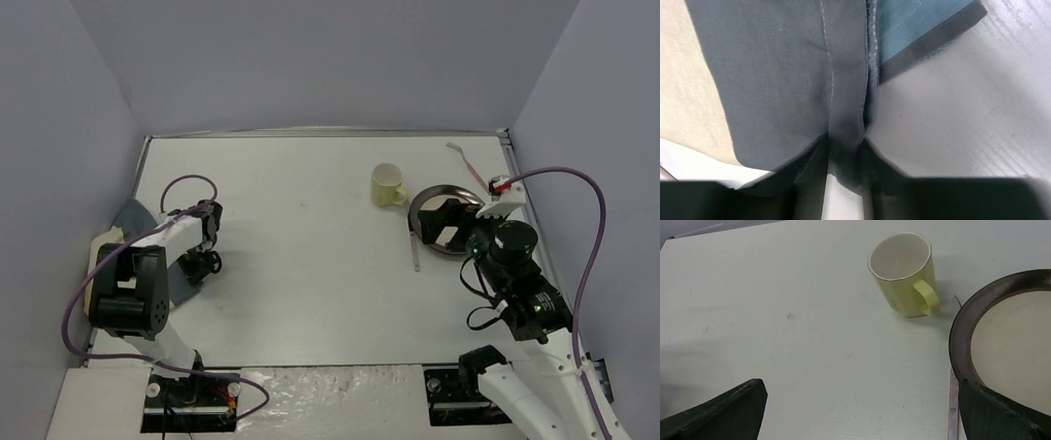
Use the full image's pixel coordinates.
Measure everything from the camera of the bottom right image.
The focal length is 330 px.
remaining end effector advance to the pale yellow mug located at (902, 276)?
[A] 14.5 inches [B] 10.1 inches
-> B
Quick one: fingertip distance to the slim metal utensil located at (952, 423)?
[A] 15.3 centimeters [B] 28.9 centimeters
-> B
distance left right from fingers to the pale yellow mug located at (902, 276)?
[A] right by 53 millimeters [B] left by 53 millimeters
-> A
